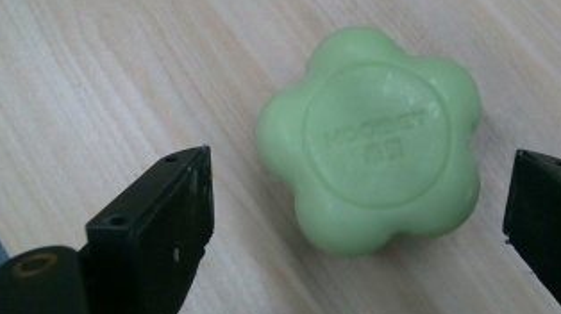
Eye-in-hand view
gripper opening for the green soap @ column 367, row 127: 57 mm
